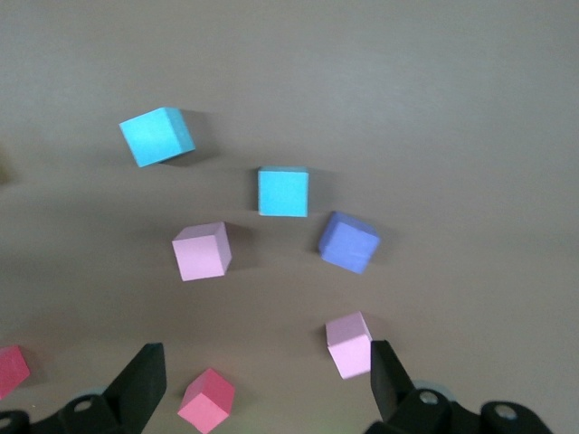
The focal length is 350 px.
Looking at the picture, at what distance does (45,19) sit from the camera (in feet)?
1.48

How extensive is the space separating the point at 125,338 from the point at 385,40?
1.969 ft

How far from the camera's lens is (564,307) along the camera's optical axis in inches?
21.46

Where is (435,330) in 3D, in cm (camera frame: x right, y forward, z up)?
(23.2, 56.1, -18.1)

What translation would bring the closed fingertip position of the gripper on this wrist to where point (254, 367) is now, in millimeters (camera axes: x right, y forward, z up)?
(-52, 425, -192)

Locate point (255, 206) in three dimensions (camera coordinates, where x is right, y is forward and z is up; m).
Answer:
(-0.053, 0.514, 0.017)

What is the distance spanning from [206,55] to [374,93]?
8.94 inches

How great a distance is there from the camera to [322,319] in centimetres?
56.0

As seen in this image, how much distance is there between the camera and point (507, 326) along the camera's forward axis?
0.56m

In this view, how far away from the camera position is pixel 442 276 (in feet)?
1.76

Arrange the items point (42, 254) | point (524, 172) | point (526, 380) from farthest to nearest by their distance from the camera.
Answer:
point (526, 380) > point (42, 254) > point (524, 172)

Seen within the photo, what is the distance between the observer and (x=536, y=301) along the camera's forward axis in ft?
1.78

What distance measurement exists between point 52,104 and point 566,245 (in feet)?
2.52

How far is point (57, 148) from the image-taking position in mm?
496

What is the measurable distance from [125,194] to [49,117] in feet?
0.48

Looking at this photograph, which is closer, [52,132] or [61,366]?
[52,132]

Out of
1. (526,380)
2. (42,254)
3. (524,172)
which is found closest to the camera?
(524,172)

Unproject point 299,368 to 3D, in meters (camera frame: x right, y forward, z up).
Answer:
(0.014, 0.587, -0.253)

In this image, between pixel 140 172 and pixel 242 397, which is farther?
pixel 242 397

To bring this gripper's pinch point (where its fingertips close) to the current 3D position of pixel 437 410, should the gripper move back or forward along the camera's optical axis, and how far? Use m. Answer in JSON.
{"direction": "back", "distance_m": 0.066}

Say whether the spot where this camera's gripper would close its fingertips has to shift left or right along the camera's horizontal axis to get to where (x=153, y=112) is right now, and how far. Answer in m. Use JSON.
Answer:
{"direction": "left", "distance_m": 0.157}

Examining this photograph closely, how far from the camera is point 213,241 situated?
0.46m

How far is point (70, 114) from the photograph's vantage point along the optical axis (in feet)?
1.58

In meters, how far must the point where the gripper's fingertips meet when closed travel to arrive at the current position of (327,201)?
0.36

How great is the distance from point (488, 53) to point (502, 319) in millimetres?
397

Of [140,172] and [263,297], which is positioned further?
[263,297]

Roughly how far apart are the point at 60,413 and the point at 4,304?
621 millimetres
